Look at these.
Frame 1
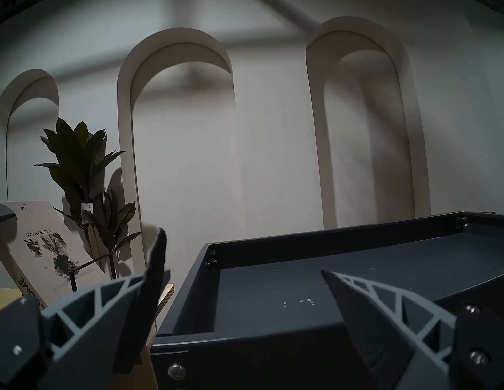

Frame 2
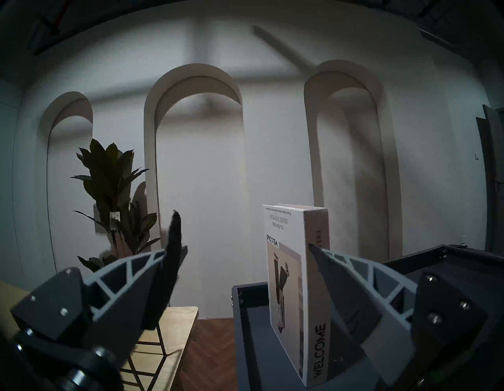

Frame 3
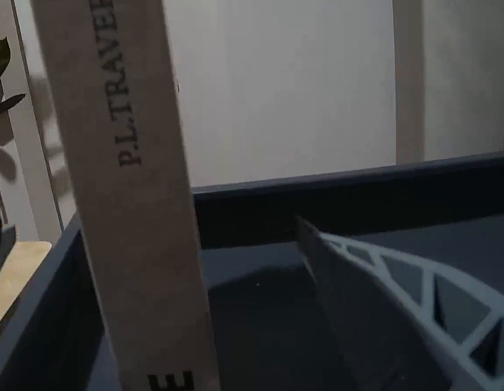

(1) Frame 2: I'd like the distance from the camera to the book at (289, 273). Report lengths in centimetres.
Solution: 25
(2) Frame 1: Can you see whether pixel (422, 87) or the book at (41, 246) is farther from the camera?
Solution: pixel (422, 87)
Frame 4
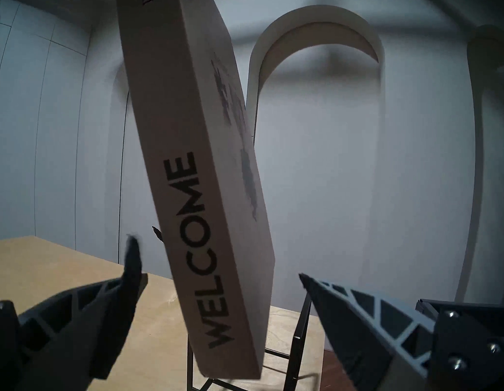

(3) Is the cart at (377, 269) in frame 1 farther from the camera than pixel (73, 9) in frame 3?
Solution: Yes.
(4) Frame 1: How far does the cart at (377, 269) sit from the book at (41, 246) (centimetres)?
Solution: 59
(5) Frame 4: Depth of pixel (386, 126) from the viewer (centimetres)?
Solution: 127
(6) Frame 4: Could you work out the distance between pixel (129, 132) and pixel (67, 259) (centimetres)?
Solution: 175
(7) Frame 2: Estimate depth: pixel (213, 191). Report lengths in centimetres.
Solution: 165
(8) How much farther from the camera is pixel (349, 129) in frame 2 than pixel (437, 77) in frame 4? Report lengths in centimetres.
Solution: 52
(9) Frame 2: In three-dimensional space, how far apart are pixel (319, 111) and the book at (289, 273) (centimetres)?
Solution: 178
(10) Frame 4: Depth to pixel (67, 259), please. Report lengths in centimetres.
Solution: 65
